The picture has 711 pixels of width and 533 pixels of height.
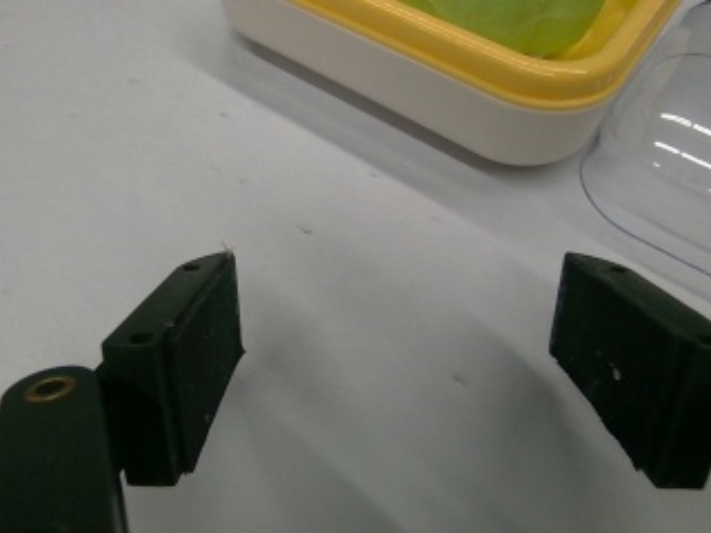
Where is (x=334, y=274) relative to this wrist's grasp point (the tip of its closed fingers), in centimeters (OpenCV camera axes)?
(-1.4, -0.4, 1.0)

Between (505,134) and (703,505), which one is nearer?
(703,505)

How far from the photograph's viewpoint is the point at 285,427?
102mm

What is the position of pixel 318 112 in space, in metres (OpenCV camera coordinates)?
(-0.012, -0.049, 0.153)

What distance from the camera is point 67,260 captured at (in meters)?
0.124

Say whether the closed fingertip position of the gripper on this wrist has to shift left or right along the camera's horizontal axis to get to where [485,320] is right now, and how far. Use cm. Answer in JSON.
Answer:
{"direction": "right", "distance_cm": 2.2}

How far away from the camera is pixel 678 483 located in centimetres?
6.9

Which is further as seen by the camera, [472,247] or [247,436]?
[472,247]

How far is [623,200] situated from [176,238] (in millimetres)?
123

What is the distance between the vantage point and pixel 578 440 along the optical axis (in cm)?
10.1

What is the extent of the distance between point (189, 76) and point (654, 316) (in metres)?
0.153

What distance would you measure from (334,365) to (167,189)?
0.232ft

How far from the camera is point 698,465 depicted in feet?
0.225

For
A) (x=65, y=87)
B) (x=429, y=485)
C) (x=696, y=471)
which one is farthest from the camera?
(x=65, y=87)

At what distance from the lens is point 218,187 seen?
0.448 ft

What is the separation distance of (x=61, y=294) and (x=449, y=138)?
0.109 meters

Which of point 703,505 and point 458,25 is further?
point 458,25

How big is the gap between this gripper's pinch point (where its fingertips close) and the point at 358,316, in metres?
0.010

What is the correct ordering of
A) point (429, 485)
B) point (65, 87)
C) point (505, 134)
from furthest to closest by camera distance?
1. point (65, 87)
2. point (505, 134)
3. point (429, 485)

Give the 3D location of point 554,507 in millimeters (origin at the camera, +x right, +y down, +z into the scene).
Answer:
(39, 47, 94)

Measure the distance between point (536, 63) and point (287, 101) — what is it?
78mm

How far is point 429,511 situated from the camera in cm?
9.4

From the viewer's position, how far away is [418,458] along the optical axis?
0.099 meters

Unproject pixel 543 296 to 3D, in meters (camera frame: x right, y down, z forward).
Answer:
(0.046, 0.007, 0.119)

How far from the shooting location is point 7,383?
107mm

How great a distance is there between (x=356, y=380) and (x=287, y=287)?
0.096ft

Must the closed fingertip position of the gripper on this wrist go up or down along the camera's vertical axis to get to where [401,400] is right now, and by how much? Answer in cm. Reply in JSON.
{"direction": "down", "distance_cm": 2.3}
